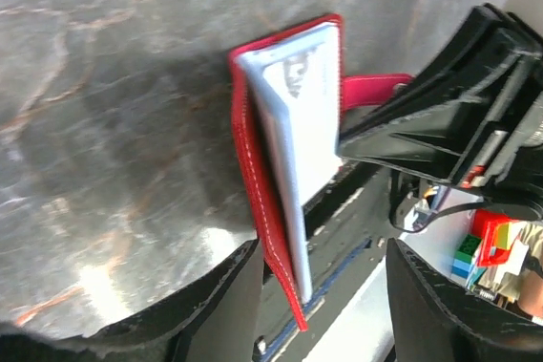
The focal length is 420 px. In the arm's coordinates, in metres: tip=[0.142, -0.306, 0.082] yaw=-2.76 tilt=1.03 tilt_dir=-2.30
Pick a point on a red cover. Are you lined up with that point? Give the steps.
Red cover: at (365, 91)
Spot straight below the gripper: (186, 193)
Error right in the image ≈ 0.144 m
Error up in the image ≈ 0.018 m
Image right, in the arm's axes = (cos(yaw), sin(yaw)) = (cos(-2.76), sin(-2.76)) = (-0.928, -0.372)
Image up, in the arm's axes = (-sin(yaw), cos(yaw)) = (0.372, -0.928)
Move = error right × image right + error up × image up = 0.144 × (-0.928, -0.372) + 0.018 × (0.372, -0.928) = (-0.127, -0.070) m
Target = tip + move = (0.142, -0.306) + (-0.127, -0.070) = (0.015, -0.376) m
Distance to move = √((-0.127)² + (-0.070)²) = 0.145 m
Lined up (within 0.02 m)? 0.145 ≥ 0.02, so no
